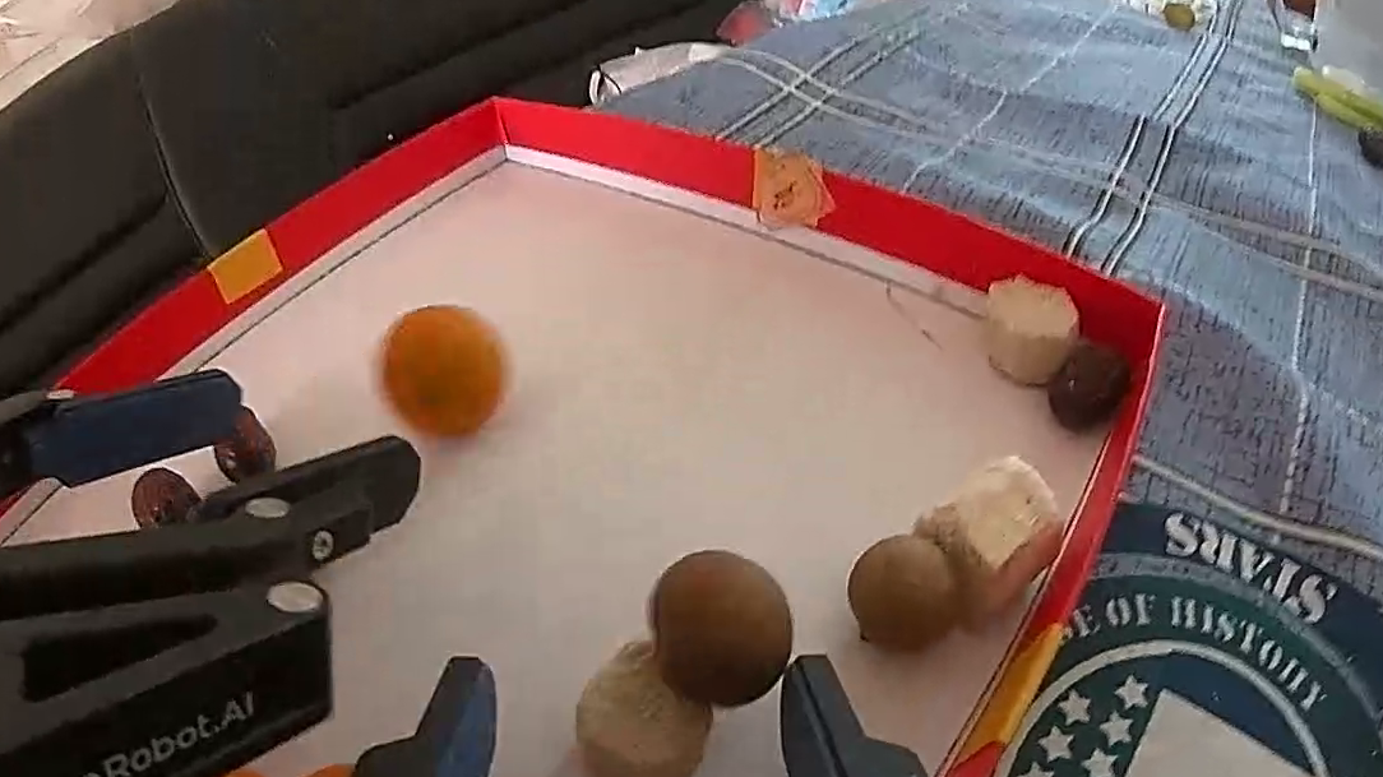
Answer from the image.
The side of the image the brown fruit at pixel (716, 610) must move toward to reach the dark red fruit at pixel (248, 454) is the left.
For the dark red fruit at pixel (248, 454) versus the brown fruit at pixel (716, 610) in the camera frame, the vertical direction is up.
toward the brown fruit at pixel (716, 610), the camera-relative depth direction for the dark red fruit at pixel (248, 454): closer
